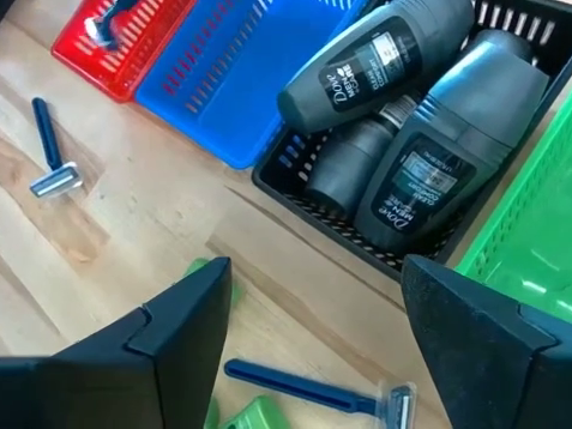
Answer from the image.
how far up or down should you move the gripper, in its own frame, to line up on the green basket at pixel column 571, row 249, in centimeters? 3.5 cm down
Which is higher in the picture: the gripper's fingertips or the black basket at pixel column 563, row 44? the black basket at pixel column 563, row 44
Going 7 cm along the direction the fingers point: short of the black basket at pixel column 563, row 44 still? yes
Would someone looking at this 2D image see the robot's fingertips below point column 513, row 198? yes
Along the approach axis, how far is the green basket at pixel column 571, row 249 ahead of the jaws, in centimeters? about 9.0 cm
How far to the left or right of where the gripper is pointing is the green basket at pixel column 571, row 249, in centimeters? 13.9 cm right
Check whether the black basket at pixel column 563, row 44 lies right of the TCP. yes
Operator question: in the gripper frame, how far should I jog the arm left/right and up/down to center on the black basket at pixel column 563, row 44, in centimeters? 12.6 cm right / 6.6 cm up
